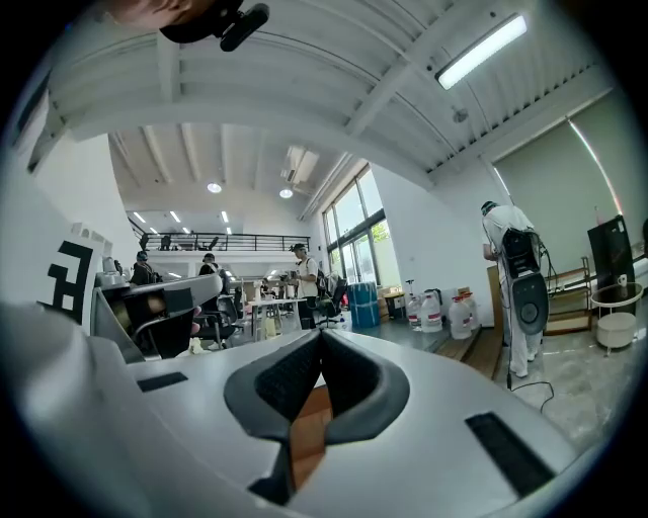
true distance the point at (376,237) to the point at (398,195)	4.2 ft
the point at (376,237) z-depth	13.1 ft
the point at (398,323) vs the point at (391,167) closest	The point at (391,167)
lens-to-point at (318,201) distance	19.6 ft
viewer distance to the point at (338,126)	4.5 ft
the point at (398,195) observed depth	9.8 ft
